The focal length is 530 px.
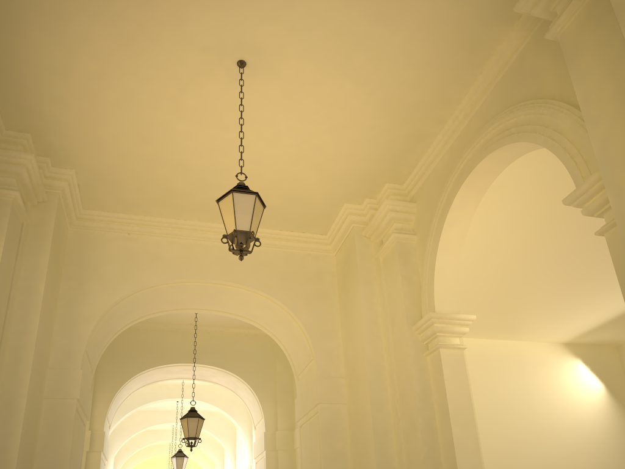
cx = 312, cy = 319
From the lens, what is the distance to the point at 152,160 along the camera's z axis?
7.50m

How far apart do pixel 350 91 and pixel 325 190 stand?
200cm

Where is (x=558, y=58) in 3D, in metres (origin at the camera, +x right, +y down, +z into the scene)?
(2.42, -2.57, 5.26)

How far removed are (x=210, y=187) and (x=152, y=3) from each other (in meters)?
3.01

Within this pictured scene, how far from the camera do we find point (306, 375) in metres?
9.36

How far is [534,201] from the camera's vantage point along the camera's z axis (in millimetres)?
9117

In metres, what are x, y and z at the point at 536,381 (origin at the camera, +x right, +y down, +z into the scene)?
(6.44, 1.77, 15.38)

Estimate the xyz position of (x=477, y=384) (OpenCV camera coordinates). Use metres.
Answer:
(4.57, 1.79, 14.81)

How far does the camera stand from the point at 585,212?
15.2ft

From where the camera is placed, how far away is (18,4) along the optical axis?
17.4 feet

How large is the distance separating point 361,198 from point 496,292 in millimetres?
5395

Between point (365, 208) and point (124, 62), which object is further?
point (365, 208)

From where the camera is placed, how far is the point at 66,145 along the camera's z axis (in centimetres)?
715

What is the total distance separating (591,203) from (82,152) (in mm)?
6295

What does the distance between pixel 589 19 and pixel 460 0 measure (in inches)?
59.7

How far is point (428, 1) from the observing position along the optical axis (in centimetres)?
549

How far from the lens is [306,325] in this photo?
901 centimetres

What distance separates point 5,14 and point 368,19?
370 cm

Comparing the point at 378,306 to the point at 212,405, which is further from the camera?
the point at 212,405

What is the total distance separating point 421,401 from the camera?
23.2 feet

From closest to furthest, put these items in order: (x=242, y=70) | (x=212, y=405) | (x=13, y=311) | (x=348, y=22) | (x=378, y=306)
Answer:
1. (x=348, y=22)
2. (x=242, y=70)
3. (x=13, y=311)
4. (x=378, y=306)
5. (x=212, y=405)

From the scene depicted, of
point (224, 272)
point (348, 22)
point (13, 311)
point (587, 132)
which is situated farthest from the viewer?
point (224, 272)

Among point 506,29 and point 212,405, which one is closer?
point 506,29
